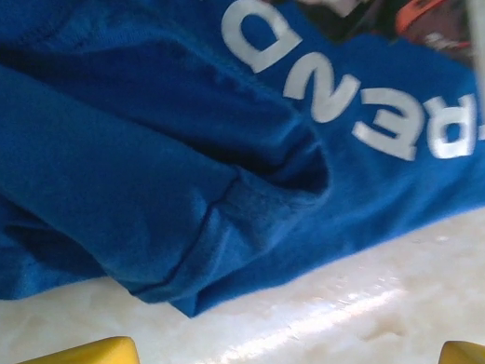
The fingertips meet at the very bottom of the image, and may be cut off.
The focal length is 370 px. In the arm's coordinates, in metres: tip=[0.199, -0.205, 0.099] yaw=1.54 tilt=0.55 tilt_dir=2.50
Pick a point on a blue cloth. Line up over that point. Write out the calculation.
Blue cloth: at (137, 147)
Where the gripper would land: (235, 301)
Gap right in the image ≈ -0.038 m
Gap up in the image ≈ 0.057 m
Image right, in the arm's axes = (cos(yaw), sin(yaw)) = (cos(1.54), sin(1.54)) = (0.031, 1.000)
Image up, in the arm's axes = (-sin(yaw), cos(yaw)) = (-1.000, 0.031)
Move = gap right × image right + gap up × image up = -0.038 × (0.031, 1.000) + 0.057 × (-1.000, 0.031) = (-0.058, -0.036) m
New position = tip + move = (0.199, -0.205) + (-0.058, -0.036) = (0.141, -0.241) m
Length of the move = √((-0.058)² + (-0.036)²) = 0.068 m
Lined up before the move (within 0.02 m)? 0.068 ≥ 0.02, so no
